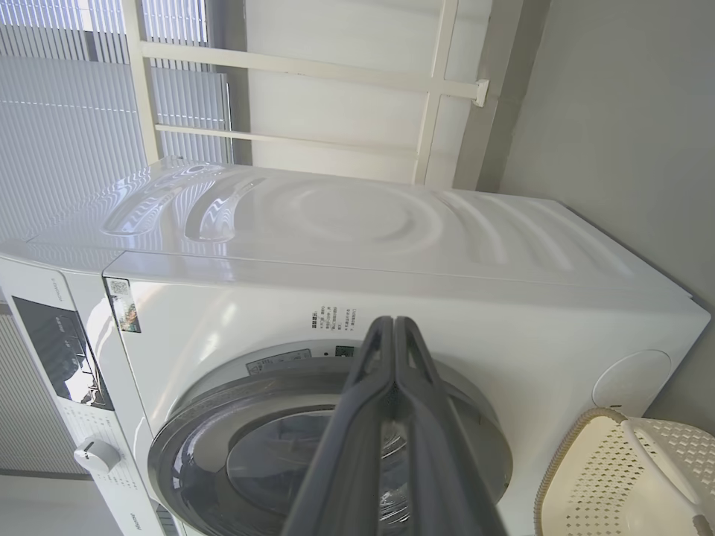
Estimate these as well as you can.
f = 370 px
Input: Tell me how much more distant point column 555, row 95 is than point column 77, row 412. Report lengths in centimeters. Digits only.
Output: 34.6
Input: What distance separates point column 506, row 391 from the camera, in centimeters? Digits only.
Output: 42.6
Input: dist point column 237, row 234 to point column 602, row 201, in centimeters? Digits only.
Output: 61.4
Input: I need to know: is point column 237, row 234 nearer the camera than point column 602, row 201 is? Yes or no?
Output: yes
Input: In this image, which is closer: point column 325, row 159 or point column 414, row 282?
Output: point column 414, row 282
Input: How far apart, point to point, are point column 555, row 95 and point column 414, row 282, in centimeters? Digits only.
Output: 71.1
